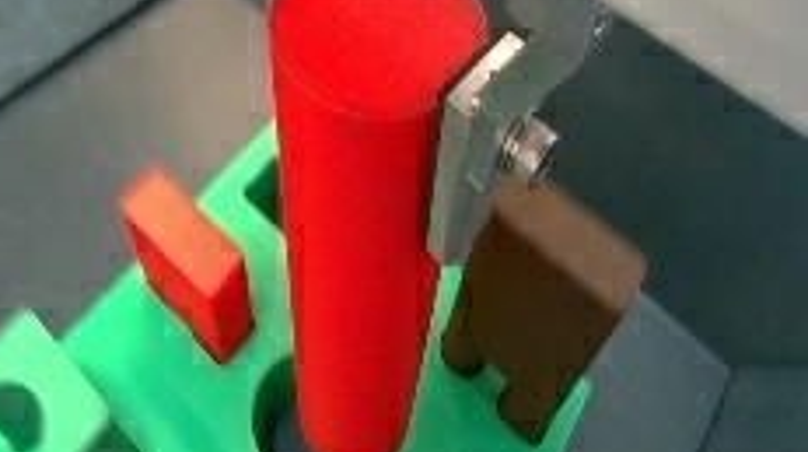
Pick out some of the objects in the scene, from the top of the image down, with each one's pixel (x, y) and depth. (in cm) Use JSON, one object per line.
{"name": "red rectangular block", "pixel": [187, 261], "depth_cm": 25.5}
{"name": "brown block", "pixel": [547, 282], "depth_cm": 21.4}

